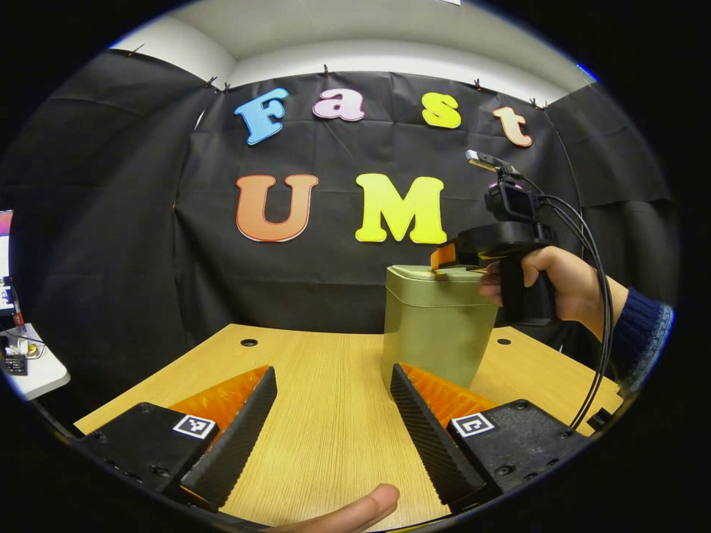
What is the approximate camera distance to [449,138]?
2.564 ft

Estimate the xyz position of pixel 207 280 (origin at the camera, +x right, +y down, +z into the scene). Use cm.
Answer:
(-50.3, 5.3, 69.2)

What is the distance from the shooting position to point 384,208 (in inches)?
31.18

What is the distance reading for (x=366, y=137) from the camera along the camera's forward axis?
781 millimetres

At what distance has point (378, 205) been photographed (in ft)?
2.591

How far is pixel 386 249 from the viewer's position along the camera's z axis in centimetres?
79.1

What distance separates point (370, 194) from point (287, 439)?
799 millimetres

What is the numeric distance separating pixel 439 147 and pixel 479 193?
0.841ft

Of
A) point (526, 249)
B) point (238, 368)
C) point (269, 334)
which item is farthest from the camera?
point (269, 334)

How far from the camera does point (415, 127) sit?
77.9 cm

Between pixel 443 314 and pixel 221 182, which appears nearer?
pixel 443 314

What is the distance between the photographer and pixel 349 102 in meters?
0.759

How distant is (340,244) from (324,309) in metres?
0.247

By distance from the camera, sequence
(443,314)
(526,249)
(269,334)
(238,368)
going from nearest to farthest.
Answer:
(526,249)
(443,314)
(238,368)
(269,334)

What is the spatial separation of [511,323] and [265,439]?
36.7 centimetres

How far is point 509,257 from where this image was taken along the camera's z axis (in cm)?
22.3

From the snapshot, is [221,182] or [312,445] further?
[221,182]

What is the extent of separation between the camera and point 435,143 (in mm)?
787

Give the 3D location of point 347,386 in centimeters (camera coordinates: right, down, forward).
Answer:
(-1.1, 26.9, 41.6)

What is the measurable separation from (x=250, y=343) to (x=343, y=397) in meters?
0.337

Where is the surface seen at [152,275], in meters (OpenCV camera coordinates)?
(-0.652, 0.026, 0.561)

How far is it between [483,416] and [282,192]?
80.8 centimetres

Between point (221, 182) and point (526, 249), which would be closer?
point (526, 249)
